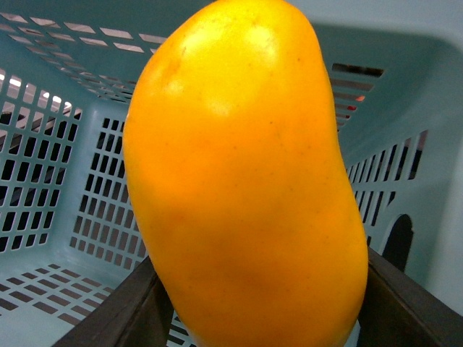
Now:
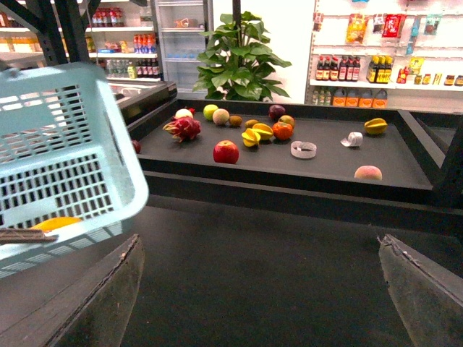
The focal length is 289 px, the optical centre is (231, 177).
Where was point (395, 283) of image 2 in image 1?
on the gripper
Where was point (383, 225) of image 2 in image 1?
out of view
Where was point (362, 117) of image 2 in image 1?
out of view
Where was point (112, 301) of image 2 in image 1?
on the gripper
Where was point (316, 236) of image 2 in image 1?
out of view
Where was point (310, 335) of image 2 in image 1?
out of view
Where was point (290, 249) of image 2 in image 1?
out of view
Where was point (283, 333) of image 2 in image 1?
out of view
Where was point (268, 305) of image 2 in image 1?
out of view
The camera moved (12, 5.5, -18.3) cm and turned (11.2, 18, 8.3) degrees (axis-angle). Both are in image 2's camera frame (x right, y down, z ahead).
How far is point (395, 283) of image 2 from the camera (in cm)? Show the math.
In image 1: it moves with the camera, so can't triangulate
Estimated depth ≈ 9.1 cm
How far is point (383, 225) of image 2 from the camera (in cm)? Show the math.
In image 1: out of view, so can't triangulate
Estimated depth ≈ 74.1 cm
